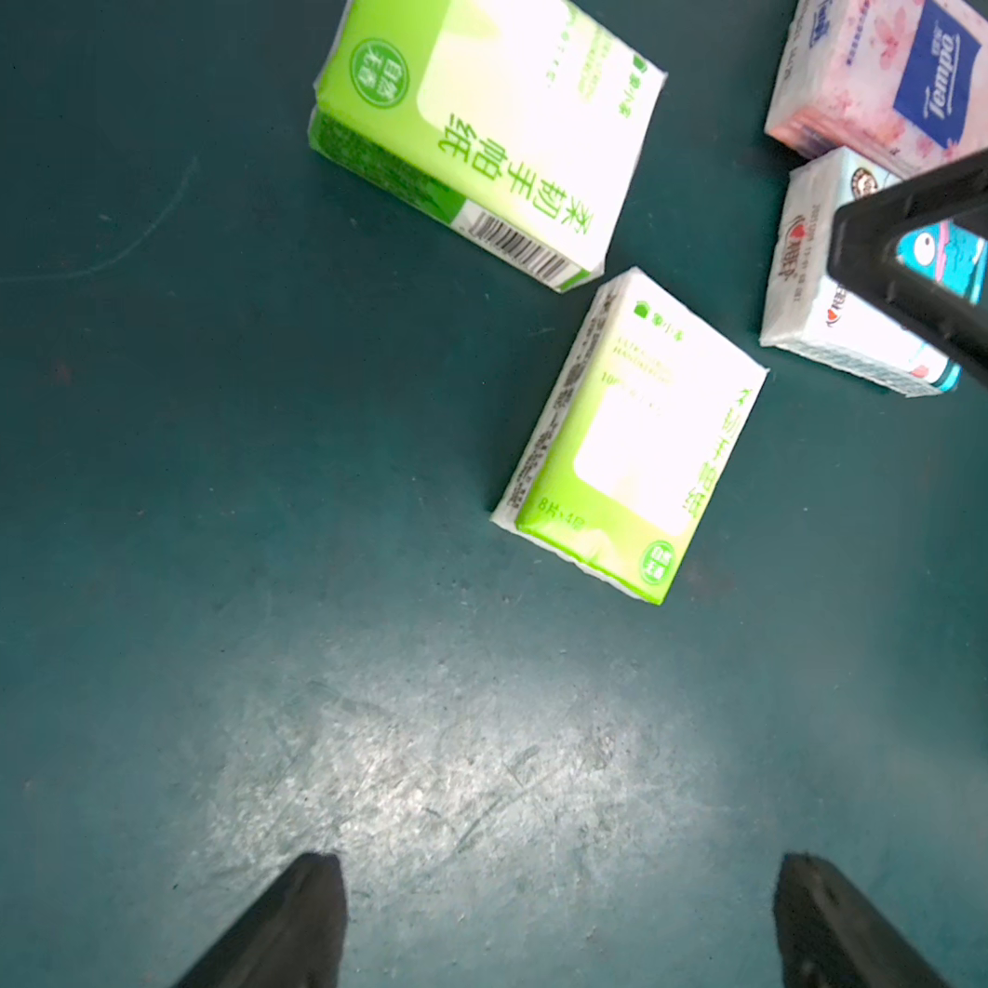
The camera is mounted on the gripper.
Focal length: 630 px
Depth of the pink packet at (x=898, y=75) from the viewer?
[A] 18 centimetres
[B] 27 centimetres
[A] 18 centimetres
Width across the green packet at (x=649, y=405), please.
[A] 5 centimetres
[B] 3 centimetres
[A] 5 centimetres
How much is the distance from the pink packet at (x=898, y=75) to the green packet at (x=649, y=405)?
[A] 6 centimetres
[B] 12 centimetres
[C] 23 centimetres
[B] 12 centimetres
